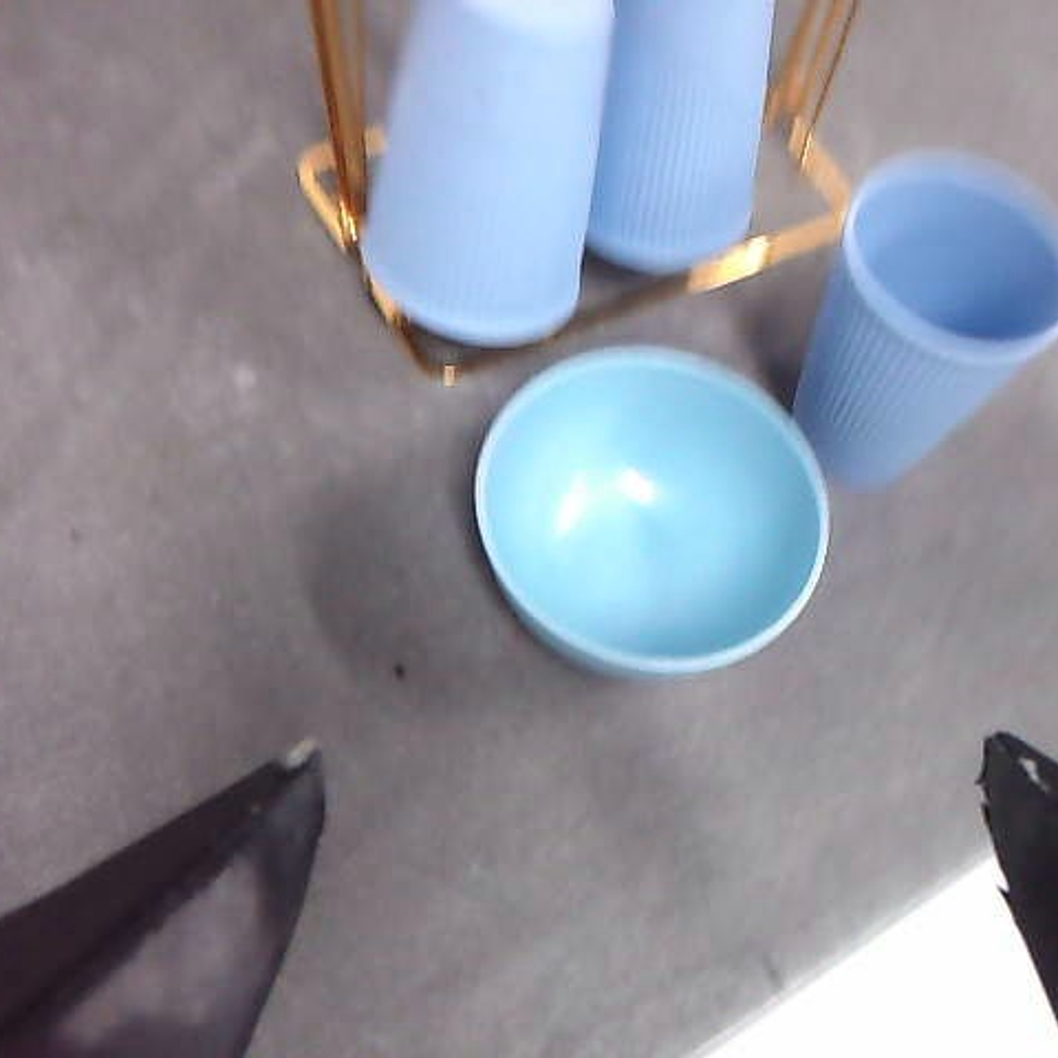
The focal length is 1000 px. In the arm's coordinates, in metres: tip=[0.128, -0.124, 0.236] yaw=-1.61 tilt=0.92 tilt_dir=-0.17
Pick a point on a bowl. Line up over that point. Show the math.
Bowl: at (651, 494)
Where the gripper would land: (541, 1003)
Error right in the image: about 0.030 m
Error up in the image: about 0.174 m
Image right, in the arm's axes = (cos(yaw), sin(yaw)) = (cos(-1.61), sin(-1.61)) = (-0.039, -0.999)
Image up, in the arm's axes = (-sin(yaw), cos(yaw)) = (0.999, -0.039)
Move = error right * image right + error up * image up = 0.030 * (-0.039, -0.999) + 0.174 * (0.999, -0.039) = (0.173, -0.037) m
Target = tip + move = (0.128, -0.124) + (0.173, -0.037) = (0.301, -0.161) m
Length of the move = sqrt(0.173^2 + (-0.037)^2) = 0.177 m
Lined up before moving (within 0.02 m)? 0.177 >= 0.02, so no
